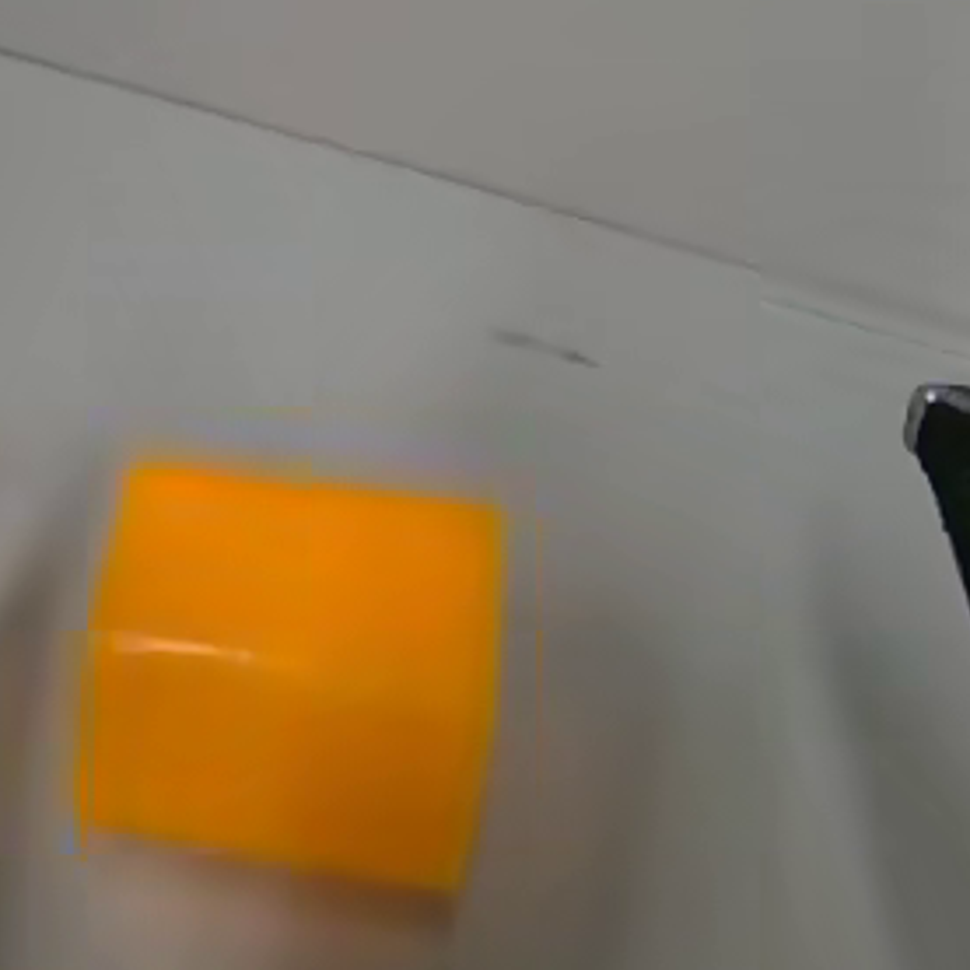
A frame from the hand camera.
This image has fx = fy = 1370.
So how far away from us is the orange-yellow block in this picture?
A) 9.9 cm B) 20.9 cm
A
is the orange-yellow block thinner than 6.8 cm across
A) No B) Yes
B
